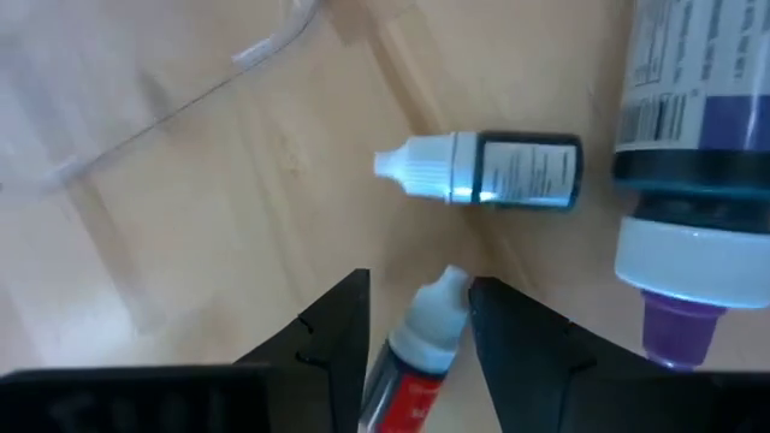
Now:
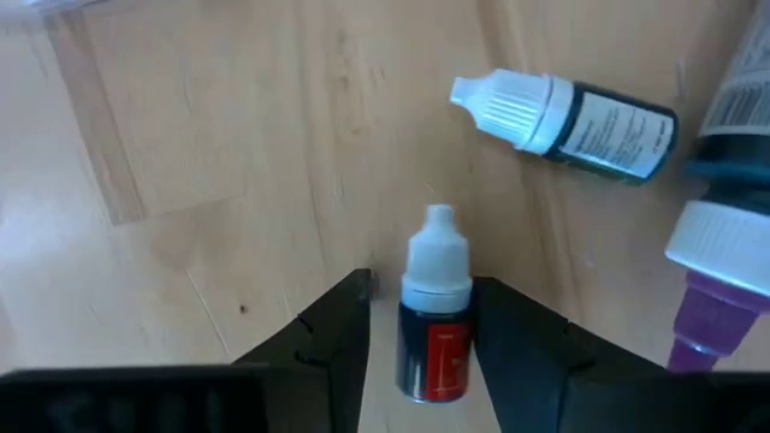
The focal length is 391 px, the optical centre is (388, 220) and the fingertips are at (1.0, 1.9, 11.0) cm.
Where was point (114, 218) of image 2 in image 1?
[139, 328]
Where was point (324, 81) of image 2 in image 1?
[277, 175]
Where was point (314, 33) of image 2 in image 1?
[261, 141]
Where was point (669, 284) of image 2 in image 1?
[631, 300]
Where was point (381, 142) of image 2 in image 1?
[333, 216]
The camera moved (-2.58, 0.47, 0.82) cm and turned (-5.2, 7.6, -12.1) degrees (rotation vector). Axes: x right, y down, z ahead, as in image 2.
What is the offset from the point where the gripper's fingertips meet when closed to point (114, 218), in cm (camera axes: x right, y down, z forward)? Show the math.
Same point in image 1: (139, 328)
Lens distortion: small
With the camera's turn undone = (139, 328) rotated by (5.2, -7.6, 12.1) degrees = (48, 235)
Parallax in x = 48 - 114 = -66 px
Pixels from centre = 48 - 388 = -340 px
Depth = (focal length * move right - pixels from centre * move ahead) / parallax = (391 * (-2.58) - (-340) * 0.82) / (-66) = (-1008.78 - (-278.8)) / (-66) = -729.98 / (-66) = 11.1 cm
Right of the camera = (x - centre x) * depth / focal length = (114 - 388) * 11.1 / 391 = -7.8 cm
Down from the camera = (y - centre y) * depth / focal length = (218 - 220) * 11.1 / 391 = -0.1 cm
Offset = (right, down, depth) - fingertips = (-7.8, -0.1, 11.1) - (1.0, 1.9, 11.0) = (-8.8, -2.0, 0.1) cm
If I closed now, would that point be between the fingertips? no
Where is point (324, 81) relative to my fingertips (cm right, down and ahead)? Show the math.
Same point in image 1: (277, 175)
Lens distortion: small
With the camera's turn undone = (277, 175) rotated by (5.2, -7.6, 12.1) degrees = (233, 106)
Parallax in x = 233 - 324 = -91 px
Pixels from centre = 233 - 388 = -155 px
Depth = (focal length * move right - pixels from centre * move ahead) / parallax = (391 * (-2.58) - (-155) * 0.82) / (-91) = (-1008.78 - (-127.1)) / (-91) = -881.68 / (-91) = 9.7 cm
Right of the camera = (x - centre x) * depth / focal length = (324 - 388) * 9.7 / 391 = -1.6 cm
Down from the camera = (y - centre y) * depth / focal length = (81 - 220) * 9.7 / 391 = -3.4 cm
Offset = (right, down, depth) - fingertips = (-1.6, -3.4, 9.7) - (1.0, 1.9, 11.0) = (-2.6, -5.3, -1.3) cm
If I closed now, would that point be between the fingertips? no
